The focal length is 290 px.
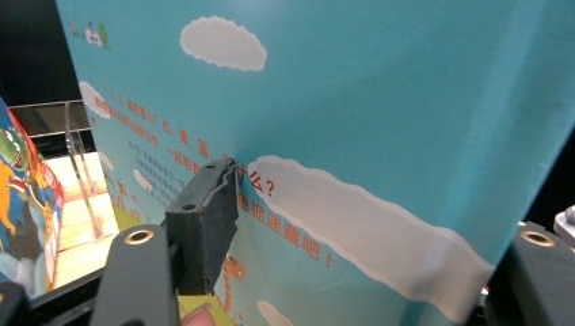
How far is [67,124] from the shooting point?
30.9cm

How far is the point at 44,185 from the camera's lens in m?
0.35

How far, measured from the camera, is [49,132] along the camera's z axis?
373 millimetres

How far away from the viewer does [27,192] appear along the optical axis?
1.009 feet

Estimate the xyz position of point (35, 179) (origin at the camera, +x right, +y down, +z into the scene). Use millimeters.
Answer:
(-292, 19, 338)

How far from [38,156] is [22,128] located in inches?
1.50

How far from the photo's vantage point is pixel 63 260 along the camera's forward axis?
1.028 ft

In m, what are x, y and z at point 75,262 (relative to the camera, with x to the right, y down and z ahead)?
(-0.227, 0.106, 0.312)

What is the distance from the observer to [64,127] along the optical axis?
379 mm

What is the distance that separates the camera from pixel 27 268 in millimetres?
253

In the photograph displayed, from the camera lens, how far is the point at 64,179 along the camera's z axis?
435 millimetres

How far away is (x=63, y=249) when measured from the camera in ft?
1.06

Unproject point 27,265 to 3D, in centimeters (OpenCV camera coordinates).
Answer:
(-22.7, 8.9, 25.5)
